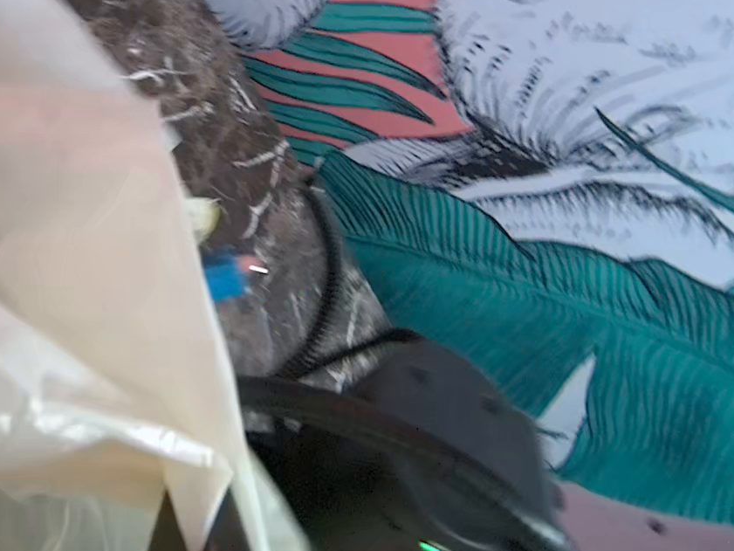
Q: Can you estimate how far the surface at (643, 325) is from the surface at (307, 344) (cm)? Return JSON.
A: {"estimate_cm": 37.7}
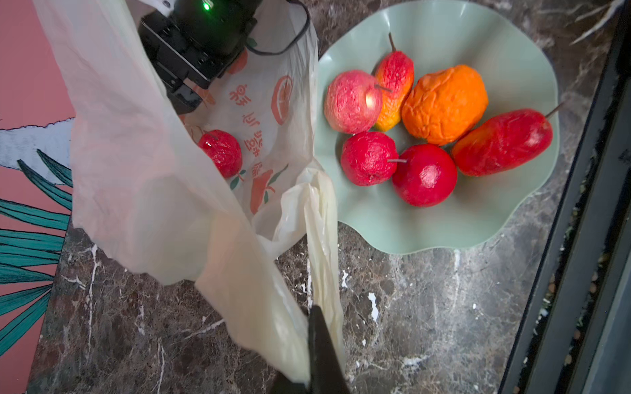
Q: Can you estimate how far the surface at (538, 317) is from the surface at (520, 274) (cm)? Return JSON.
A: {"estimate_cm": 4.1}
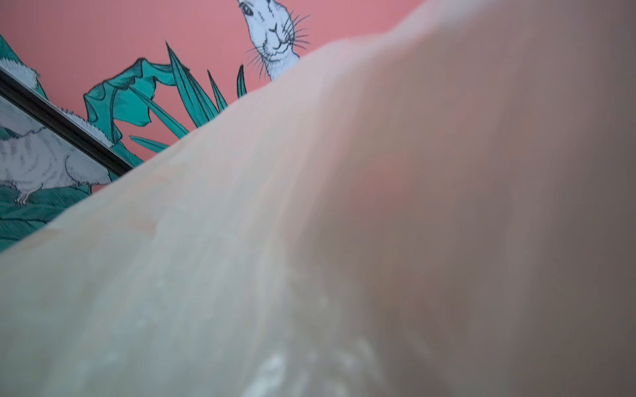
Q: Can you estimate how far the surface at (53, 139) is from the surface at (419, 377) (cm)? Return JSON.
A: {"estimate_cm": 72.6}
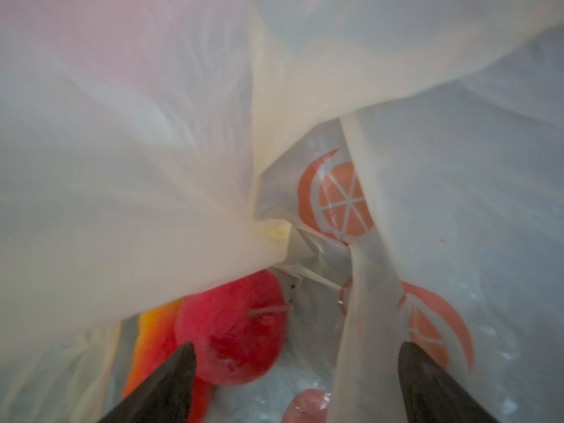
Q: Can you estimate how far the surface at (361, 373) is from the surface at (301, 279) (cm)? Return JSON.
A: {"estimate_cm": 6.2}
